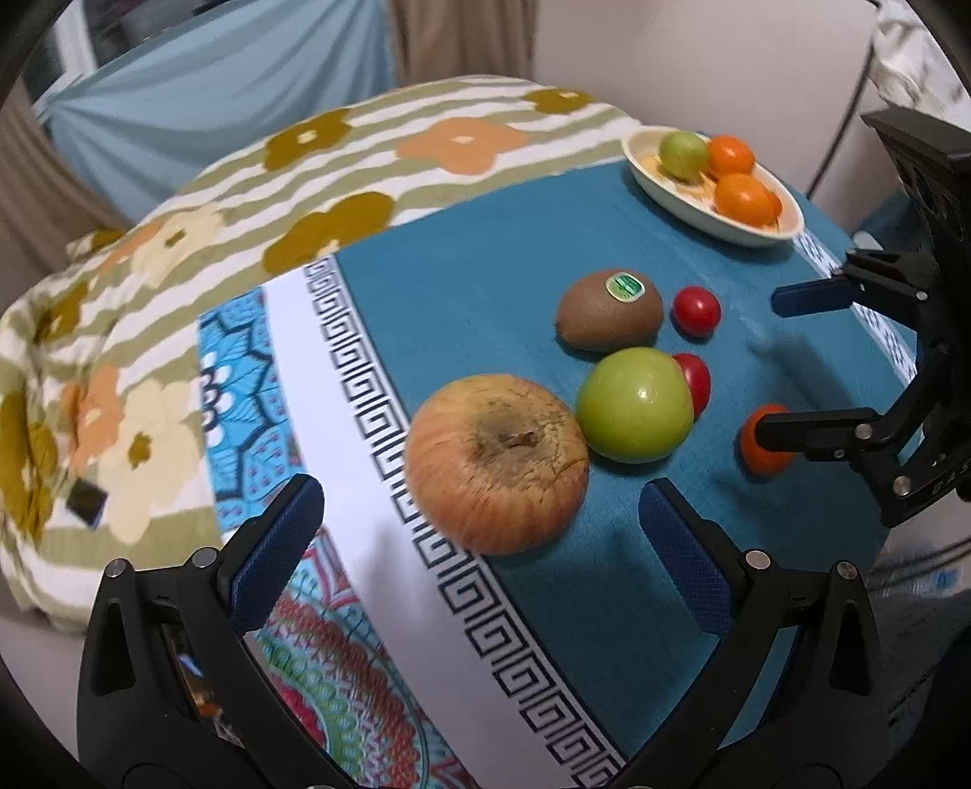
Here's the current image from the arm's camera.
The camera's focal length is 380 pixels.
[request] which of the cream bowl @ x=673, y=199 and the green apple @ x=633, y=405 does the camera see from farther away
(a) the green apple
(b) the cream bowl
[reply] b
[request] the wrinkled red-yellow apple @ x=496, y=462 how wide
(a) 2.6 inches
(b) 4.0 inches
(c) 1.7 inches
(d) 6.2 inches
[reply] a
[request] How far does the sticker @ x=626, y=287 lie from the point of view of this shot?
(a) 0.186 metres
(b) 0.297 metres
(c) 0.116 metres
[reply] a
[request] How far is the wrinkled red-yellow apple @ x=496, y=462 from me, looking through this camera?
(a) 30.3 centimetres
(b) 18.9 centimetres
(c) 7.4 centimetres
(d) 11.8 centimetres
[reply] d
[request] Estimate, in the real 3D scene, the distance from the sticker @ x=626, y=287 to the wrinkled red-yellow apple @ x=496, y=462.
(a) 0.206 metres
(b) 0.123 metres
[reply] b
